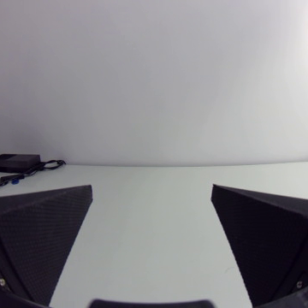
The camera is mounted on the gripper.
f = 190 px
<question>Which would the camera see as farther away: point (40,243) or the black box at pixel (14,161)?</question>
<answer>black box at pixel (14,161)</answer>
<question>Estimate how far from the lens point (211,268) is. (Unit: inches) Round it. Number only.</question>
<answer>11</answer>
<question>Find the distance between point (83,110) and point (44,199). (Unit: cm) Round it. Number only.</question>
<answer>75</answer>
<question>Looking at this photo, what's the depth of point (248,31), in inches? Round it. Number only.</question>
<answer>25</answer>
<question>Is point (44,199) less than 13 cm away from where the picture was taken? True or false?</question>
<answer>true</answer>
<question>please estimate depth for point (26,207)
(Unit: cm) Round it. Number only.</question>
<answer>5</answer>
